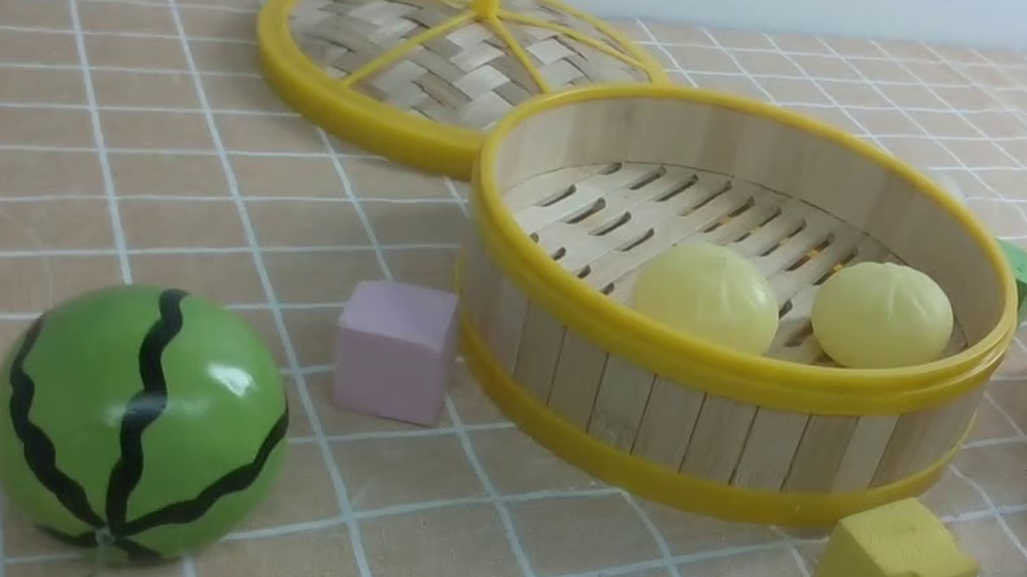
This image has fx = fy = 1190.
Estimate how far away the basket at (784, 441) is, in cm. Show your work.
True size ≈ 19.3 cm
Opposite edges: (476, 224), (981, 392)
Apparent size = √((981 − 476)² + (392 − 224)²) = 532 px
Distance from the camera = focal length × true size ÷ apparent size = 1190 × 19.3 ÷ 532 = 43.2 cm
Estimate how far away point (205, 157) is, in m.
0.53
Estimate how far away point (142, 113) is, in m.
0.54
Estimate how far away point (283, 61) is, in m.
0.57
